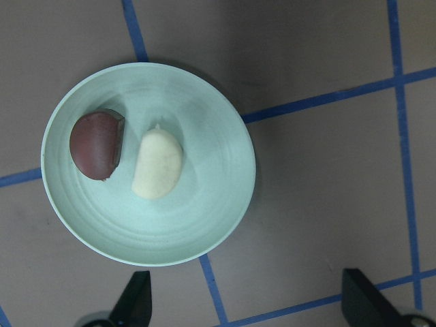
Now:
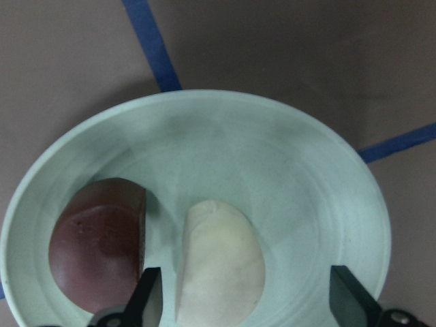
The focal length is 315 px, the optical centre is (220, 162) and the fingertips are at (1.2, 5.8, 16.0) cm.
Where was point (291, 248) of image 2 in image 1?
[205, 168]
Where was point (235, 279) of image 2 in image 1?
[163, 163]
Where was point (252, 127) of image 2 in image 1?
[184, 90]
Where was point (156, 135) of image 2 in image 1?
[133, 88]
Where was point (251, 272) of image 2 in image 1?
[172, 162]
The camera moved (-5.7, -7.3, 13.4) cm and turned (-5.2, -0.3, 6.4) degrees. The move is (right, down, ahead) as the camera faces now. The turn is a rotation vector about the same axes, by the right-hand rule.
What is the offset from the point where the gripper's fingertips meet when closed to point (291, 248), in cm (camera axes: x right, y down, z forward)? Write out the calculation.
Match in image 1: (205, 168)
Lens distortion: small
Corrected for the turn = (205, 168) rotated by (5.2, 0.3, -6.4) degrees = (206, 141)
Disparity in y = 141 − 248 = -107 px
Pixels from centre = 141 − 162 = -21 px
Depth = (focal length × move down − pixels from centre × move ahead) / disparity = (315 × (-7.3) − (-21) × 13.4) / (-107) = (-2299.5 − (-281.4)) / (-107) = -2018.1 / (-107) = 18.9 cm
Right of the camera = (x − centre x) × depth / focal length = (291 − 220) × 18.9 / 315 = 4.3 cm
Down from the camera = (y − centre y) × depth / focal length = (248 − 162) × 18.9 / 315 = 5.2 cm
From the fingertips = (right, down, depth) − fingertips = (4.3, 5.2, 18.9) − (1.2, 5.8, 16.0) = (3.1, -0.6, 2.9) cm
Would the fingertips close on that exact spot? no
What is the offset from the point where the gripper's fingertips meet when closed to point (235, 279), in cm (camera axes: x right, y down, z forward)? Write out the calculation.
Match in image 1: (163, 163)
Lens distortion: small
Corrected for the turn = (163, 163) rotated by (5.2, 0.3, -6.4) degrees = (163, 141)
Disparity in y = 141 − 279 = -138 px
Pixels from centre = 141 − 162 = -21 px
Depth = (focal length × move down − pixels from centre × move ahead) / disparity = (315 × (-7.3) − (-21) × 13.4) / (-138) = (-2299.5 − (-281.4)) / (-138) = -2018.1 / (-138) = 14.6 cm
Right of the camera = (x − centre x) × depth / focal length = (235 − 220) × 14.6 / 315 = 0.7 cm
Down from the camera = (y − centre y) × depth / focal length = (279 − 162) × 14.6 / 315 = 5.4 cm
From the fingertips = (right, down, depth) − fingertips = (0.7, 5.4, 14.6) − (1.2, 5.8, 16.0) = (-0.5, -0.4, -1.4) cm
Would the fingertips close on that exact spot? yes
